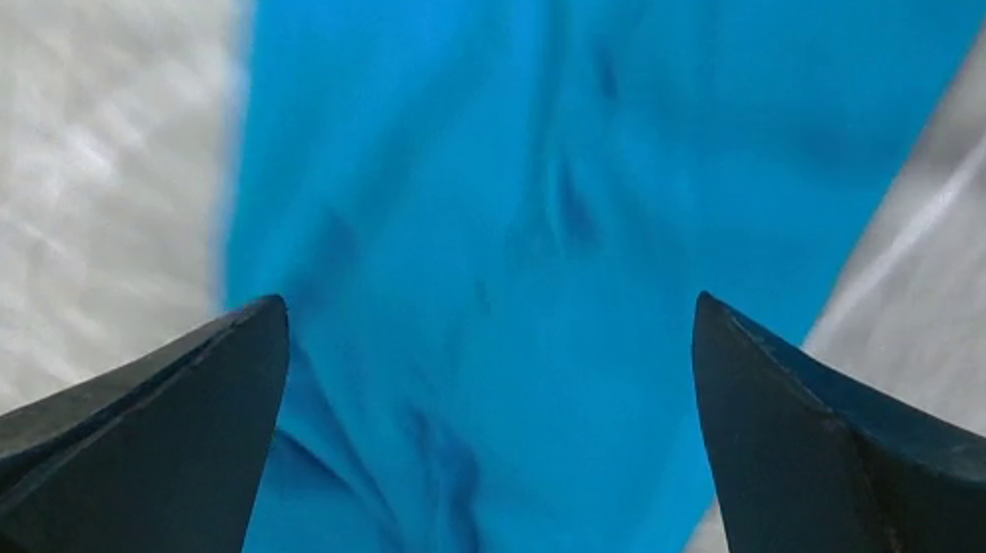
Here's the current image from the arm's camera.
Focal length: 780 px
Exercise: find the lateral displacement from the fingertips to the teal-blue t-shirt @ column 616, row 147. Answer in cm. Round it. right: 3
